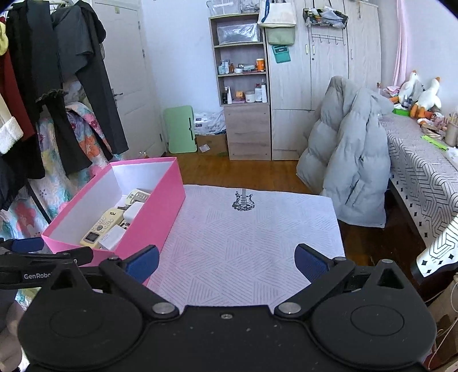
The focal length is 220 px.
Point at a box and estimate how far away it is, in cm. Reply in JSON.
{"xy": [213, 145], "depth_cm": 235.6}
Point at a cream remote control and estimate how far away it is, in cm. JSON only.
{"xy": [113, 216], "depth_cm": 44.7}
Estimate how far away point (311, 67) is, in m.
1.546
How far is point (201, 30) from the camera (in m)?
1.731
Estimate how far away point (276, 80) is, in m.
1.703
